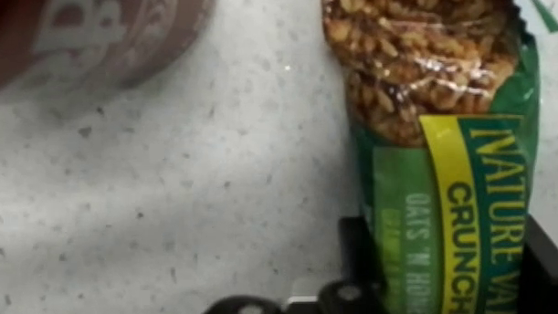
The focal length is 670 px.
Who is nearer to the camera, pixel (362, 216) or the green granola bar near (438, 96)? the green granola bar near (438, 96)
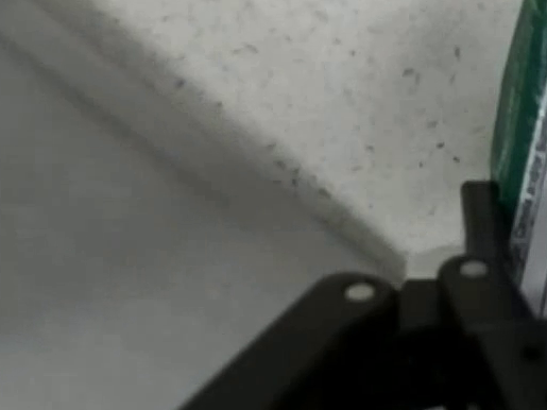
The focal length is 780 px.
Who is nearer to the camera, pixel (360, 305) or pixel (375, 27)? pixel (360, 305)
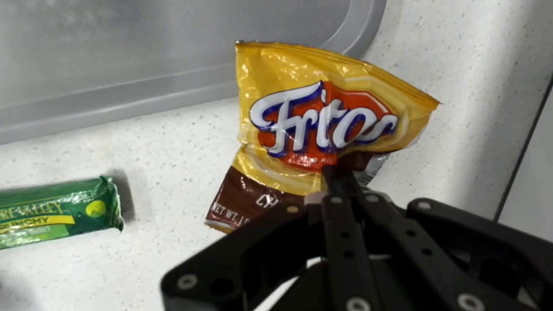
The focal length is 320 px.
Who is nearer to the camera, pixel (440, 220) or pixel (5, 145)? pixel (440, 220)
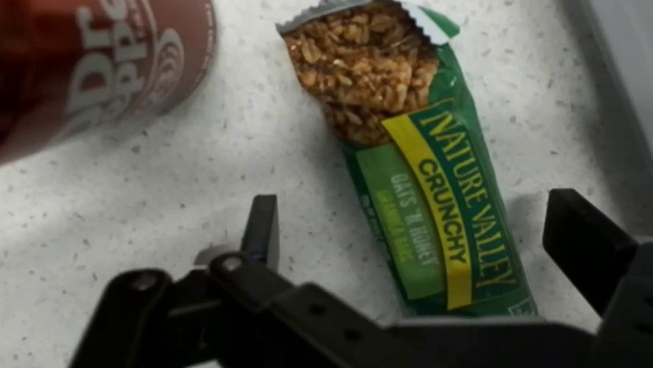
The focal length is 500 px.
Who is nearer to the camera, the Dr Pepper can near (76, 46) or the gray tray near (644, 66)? the Dr Pepper can
